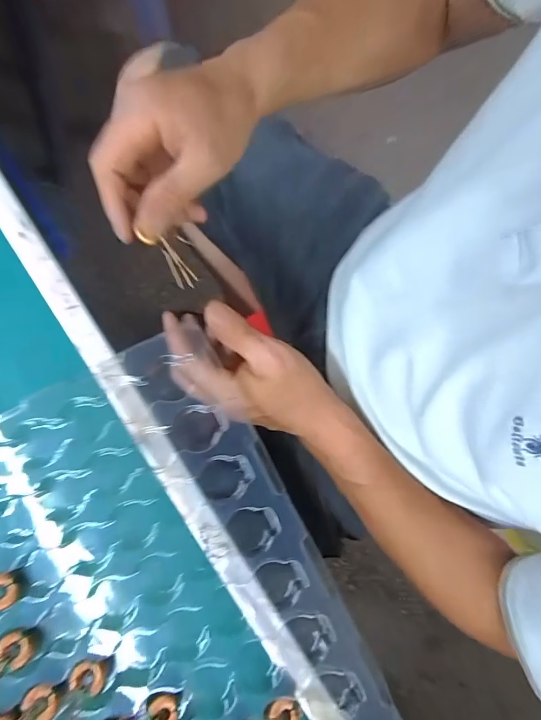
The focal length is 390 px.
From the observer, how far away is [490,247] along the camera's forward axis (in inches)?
9.61

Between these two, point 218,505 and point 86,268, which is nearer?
point 218,505

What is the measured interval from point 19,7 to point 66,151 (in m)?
0.394

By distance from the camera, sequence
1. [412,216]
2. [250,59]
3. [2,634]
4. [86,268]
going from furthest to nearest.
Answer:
[86,268] > [412,216] > [250,59] > [2,634]

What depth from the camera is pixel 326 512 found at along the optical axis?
42.4cm

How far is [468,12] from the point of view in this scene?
374mm

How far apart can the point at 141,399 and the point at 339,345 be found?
0.196 m

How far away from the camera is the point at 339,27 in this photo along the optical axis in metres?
0.318

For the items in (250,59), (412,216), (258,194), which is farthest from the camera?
(258,194)

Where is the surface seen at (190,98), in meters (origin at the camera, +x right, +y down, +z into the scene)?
(-0.051, -0.149, 0.248)

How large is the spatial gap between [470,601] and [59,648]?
0.299 m

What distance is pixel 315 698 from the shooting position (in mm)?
228

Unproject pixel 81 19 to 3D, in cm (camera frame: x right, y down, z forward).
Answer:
(-54.8, -93.5, 117.5)

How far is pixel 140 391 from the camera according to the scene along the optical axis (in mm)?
255

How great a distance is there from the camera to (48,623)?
20.9 cm

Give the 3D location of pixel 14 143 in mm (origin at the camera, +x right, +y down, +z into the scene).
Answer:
(-649, -529, 971)

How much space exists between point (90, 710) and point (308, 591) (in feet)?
0.500

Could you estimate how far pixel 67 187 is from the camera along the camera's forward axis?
997 mm

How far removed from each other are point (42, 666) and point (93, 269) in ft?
3.225

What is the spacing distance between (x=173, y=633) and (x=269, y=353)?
0.662 feet

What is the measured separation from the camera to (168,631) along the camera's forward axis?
22.1cm

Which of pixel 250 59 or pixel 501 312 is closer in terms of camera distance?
pixel 501 312

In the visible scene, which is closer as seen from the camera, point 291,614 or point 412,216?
point 291,614
